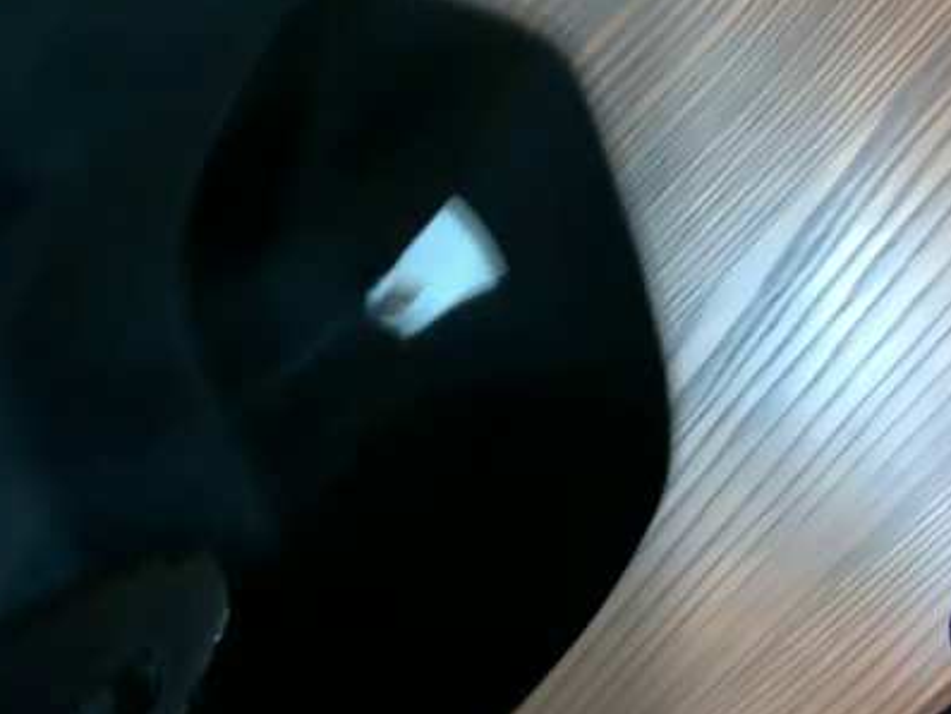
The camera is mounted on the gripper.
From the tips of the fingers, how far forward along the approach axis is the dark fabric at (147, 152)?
roughly 4.4in
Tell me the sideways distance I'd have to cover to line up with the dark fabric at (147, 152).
left 4.2in
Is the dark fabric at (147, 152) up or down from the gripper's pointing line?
up
